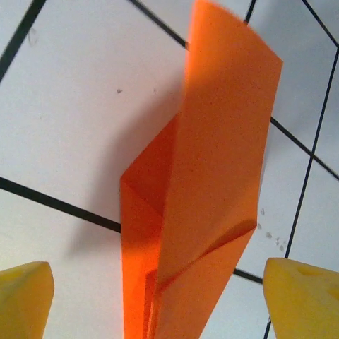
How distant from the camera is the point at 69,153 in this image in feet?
0.370

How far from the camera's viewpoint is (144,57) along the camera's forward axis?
0.439 feet

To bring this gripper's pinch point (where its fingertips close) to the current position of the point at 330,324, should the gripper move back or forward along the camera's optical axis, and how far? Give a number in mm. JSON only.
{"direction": "back", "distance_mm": 31}

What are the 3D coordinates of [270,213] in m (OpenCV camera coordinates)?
(0.067, 0.029, 0.188)

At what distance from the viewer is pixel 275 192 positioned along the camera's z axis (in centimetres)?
19.1

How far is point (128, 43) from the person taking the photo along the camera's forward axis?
5.07 inches

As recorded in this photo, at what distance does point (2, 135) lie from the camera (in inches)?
3.88

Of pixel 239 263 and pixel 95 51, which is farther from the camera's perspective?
pixel 239 263

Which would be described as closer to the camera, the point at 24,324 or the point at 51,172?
the point at 24,324

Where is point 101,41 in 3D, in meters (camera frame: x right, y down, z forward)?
(-0.030, -0.056, 0.121)

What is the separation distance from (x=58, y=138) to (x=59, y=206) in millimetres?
28

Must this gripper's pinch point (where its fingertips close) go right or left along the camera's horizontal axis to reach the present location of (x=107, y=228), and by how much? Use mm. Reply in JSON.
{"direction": "left", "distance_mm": 23}

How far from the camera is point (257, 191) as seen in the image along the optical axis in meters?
0.178

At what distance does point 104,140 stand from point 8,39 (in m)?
0.052

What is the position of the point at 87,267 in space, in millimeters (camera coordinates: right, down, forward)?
(-35, 42, 117)

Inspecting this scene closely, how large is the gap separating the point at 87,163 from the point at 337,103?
0.720ft

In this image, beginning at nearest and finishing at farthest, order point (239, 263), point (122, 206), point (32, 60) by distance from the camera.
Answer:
point (32, 60) < point (122, 206) < point (239, 263)

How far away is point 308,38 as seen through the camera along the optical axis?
215 millimetres

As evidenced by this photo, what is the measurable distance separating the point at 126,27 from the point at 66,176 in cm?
7.4

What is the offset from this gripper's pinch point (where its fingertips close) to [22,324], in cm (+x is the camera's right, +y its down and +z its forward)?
(-3.6, 0.7, -2.0)

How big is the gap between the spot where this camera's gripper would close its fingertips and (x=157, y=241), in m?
0.043

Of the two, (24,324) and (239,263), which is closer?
(24,324)

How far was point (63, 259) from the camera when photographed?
111 mm

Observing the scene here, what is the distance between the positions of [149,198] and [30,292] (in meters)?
0.068

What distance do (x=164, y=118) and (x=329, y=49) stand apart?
175 millimetres

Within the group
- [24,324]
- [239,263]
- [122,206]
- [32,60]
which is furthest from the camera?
[239,263]

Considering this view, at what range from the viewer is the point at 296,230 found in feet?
0.674
